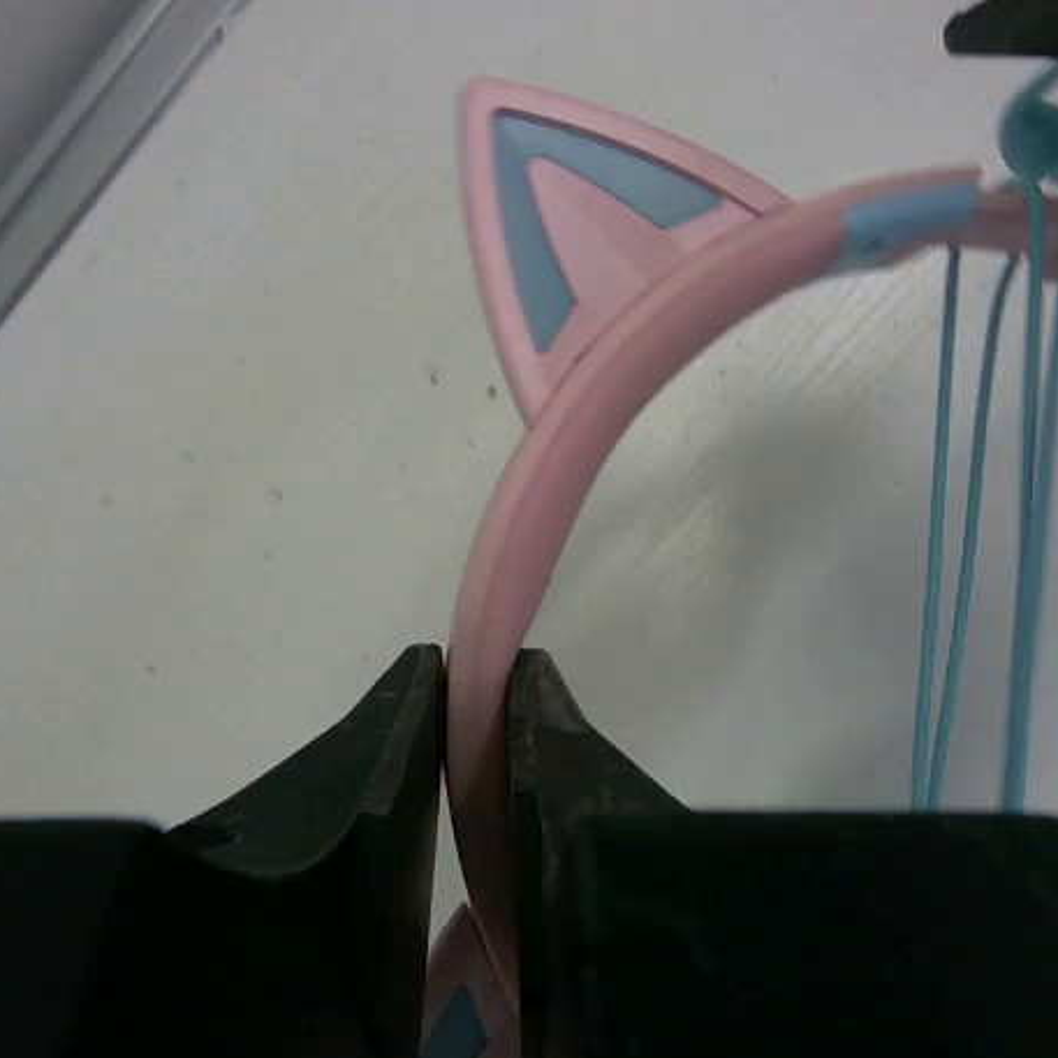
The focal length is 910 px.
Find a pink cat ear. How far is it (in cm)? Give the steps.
Position in the image: (589, 202)
Edge pixels: (469, 88), (642, 293)
Size in pixels = √((642 - 469)² + (293 - 88)²) = 268 px
Actual size ≈ 3.9 cm
Depth = focal length × actual size / size in pixels = 910 × 3.9 / 268 = 13.2 cm
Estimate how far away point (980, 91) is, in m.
0.370
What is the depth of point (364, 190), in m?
0.406
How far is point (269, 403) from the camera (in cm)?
40.8
